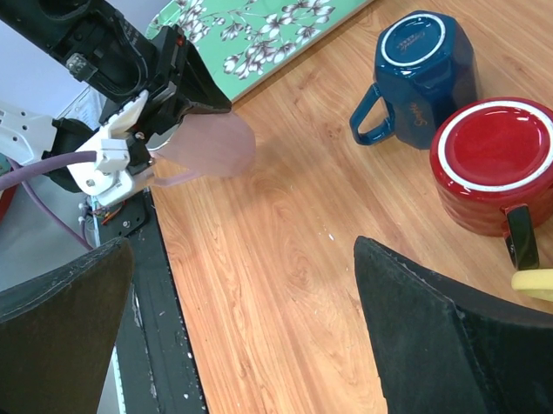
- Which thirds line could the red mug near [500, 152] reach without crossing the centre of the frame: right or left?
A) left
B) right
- B
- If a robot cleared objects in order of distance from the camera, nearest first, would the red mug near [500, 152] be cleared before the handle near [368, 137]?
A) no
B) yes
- B
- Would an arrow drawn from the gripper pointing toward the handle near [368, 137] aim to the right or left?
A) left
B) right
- B
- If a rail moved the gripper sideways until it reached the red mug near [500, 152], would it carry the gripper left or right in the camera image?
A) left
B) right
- B
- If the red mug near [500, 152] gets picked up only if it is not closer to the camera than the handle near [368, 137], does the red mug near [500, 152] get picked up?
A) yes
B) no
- B
